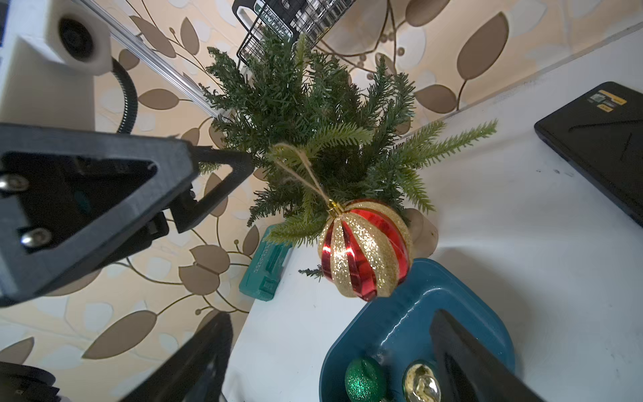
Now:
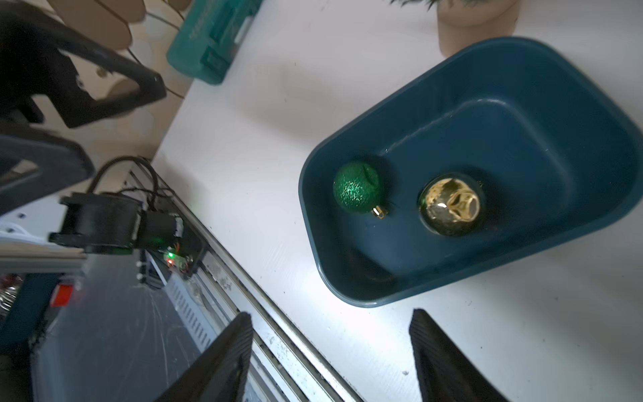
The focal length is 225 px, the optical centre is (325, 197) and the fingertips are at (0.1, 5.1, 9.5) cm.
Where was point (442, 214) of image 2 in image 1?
[415, 401]
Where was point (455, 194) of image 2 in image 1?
[418, 380]
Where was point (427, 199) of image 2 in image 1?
[406, 386]
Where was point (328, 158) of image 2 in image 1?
[339, 357]
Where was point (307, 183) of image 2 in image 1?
[325, 384]
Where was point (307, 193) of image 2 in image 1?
[325, 393]
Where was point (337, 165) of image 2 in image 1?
[346, 363]
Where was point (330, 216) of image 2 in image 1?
out of view
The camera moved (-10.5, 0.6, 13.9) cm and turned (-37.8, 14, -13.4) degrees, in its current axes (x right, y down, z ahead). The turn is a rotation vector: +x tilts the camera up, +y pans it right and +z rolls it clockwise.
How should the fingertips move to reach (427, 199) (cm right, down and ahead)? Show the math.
Match in image 1: (406, 386)
Lens distortion: small
Corrected for the turn = (406, 386) rotated by (37.8, -14, 13.4) degrees = (316, 208)
Parallax in x = 316 - 427 = -111 px
Pixels from centre = 316 - 325 = -9 px
Depth = (focal length × move right - pixels from centre × move ahead) / parallax = (225 × (-10.5) - (-9) × 13.9) / (-111) = (-2362.5 - (-125.1)) / (-111) = -2237.4 / (-111) = 20.2 cm
Right of the camera = (x - centre x) × depth / focal length = (427 - 325) × 20.2 / 225 = 9.2 cm
Down from the camera = (y - centre y) × depth / focal length = (199 - 197) × 20.2 / 225 = 0.2 cm
Offset = (right, down, depth) - fingertips = (9.2, 0.2, 20.2) - (0.1, 5.1, 9.5) = (9.1, -4.9, 10.7) cm
Between the fingers? no
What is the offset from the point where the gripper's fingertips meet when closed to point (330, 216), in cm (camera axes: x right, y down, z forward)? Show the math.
Match in image 1: out of view, so can't triangulate
Depth ≈ 29.4 cm
Right of the camera ≈ 0.6 cm
Down from the camera ≈ 2.3 cm
Offset = (right, down, depth) - fingertips = (0.6, 2.3, 29.4) - (0.1, 5.1, 9.5) = (0.5, -2.8, 19.9) cm
Between the fingers? no
